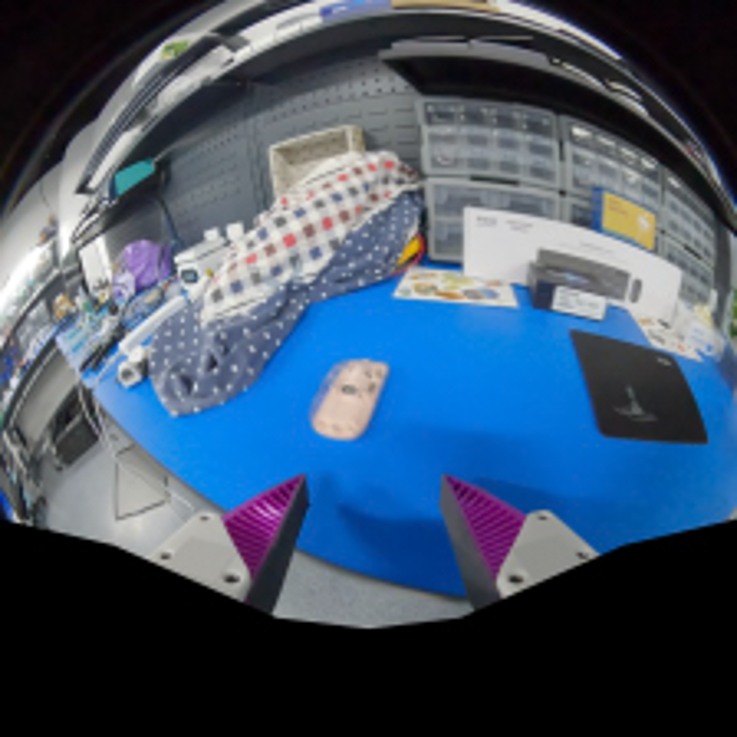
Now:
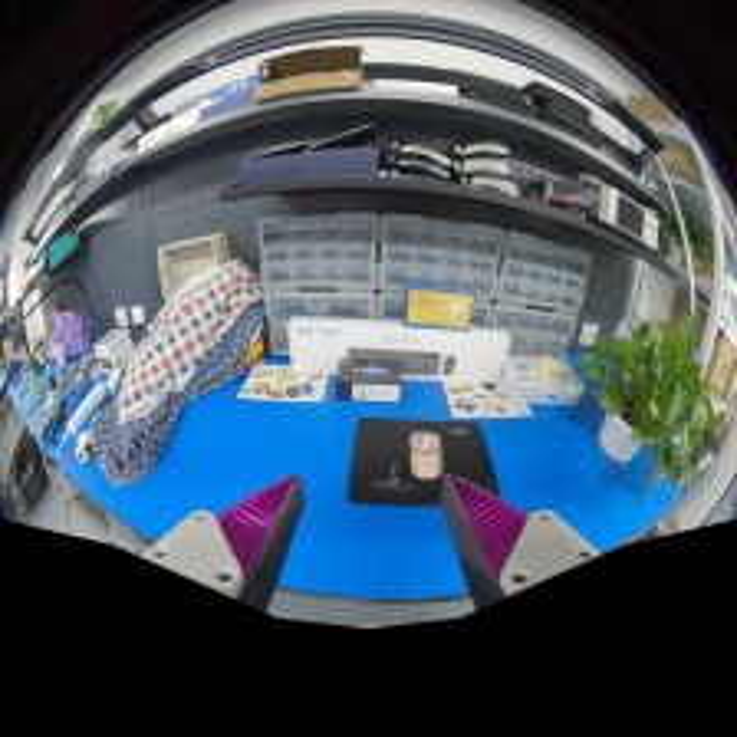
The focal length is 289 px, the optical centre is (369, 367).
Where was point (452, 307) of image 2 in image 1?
[640, 221]
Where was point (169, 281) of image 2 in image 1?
[283, 183]
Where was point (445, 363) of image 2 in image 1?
[633, 287]
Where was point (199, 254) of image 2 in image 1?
[323, 153]
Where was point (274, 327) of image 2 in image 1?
[436, 223]
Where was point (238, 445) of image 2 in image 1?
[409, 351]
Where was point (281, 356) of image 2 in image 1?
[442, 261]
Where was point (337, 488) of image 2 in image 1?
[580, 415]
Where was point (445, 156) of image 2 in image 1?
out of view
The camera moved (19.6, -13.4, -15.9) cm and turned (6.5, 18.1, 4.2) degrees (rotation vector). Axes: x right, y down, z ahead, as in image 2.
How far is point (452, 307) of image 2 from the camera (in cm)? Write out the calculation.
Match in image 1: (640, 221)
Lens distortion: too large to triangulate
Depth ~ 61.1 cm
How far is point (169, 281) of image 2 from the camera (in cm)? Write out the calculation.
Match in image 1: (283, 183)
Lens distortion: too large to triangulate
Depth ~ 77.6 cm
